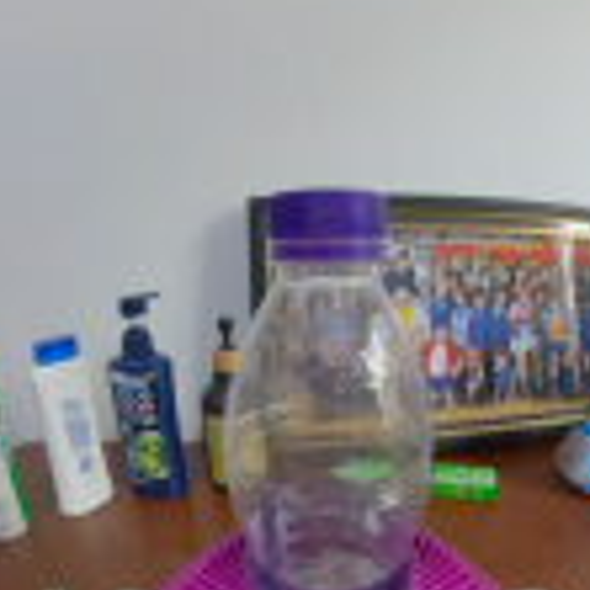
(1) Give the depth of the spot at column 2, row 544 relative to the camera. (Unit: inches)
Solution: 14.8
(2) Tell me which of the spot at column 140, row 427 and the spot at column 55, row 98 is more distant from the lens.
Solution: spot at column 55, row 98
(3) How far does the camera sit from the spot at column 268, row 23? (Unit: inches)
Solution: 23.9
(4) How far off is the spot at column 566, row 124 from whoever took this picture? (Unit: inches)
Solution: 24.7
(5) Estimate depth: the spot at column 284, row 34. (Unit: inches)
Solution: 24.0
(6) Need depth of the spot at column 284, row 188 from the camera. (Unit: inches)
Solution: 25.0
